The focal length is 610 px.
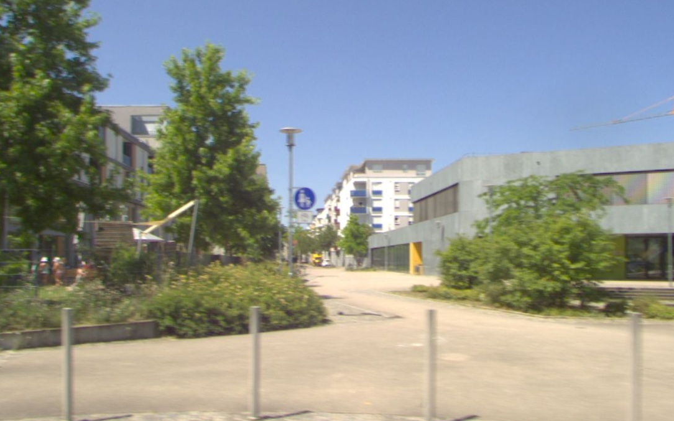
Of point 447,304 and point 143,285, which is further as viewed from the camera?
point 447,304

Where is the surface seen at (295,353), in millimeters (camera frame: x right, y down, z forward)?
(-585, 1938, 8473)

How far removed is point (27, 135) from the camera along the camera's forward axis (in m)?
12.1

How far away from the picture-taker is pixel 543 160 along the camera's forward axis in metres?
41.3

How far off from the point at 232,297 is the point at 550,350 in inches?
234

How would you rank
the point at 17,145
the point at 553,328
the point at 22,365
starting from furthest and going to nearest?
the point at 553,328 → the point at 17,145 → the point at 22,365

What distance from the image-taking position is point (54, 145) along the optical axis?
12.1 m

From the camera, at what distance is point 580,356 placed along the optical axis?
865 centimetres

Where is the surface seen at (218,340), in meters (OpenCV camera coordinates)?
(-1.95, 2.06, 9.90)

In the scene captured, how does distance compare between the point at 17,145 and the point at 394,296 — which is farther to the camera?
the point at 394,296

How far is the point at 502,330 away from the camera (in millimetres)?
11748

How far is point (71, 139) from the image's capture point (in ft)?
38.2

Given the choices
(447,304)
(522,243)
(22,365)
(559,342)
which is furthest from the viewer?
(447,304)

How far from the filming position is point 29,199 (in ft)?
44.8

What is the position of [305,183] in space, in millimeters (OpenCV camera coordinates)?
(-821, -652, 15908)

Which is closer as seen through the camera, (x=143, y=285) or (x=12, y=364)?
(x=12, y=364)

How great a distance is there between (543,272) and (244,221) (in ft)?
34.7

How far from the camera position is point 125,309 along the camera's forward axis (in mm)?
10531

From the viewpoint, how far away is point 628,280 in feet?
129

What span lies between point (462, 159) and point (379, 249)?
36524 millimetres

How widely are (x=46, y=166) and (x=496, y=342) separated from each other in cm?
928

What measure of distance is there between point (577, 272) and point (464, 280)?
27.8ft

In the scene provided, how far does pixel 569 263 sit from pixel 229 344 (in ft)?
33.2
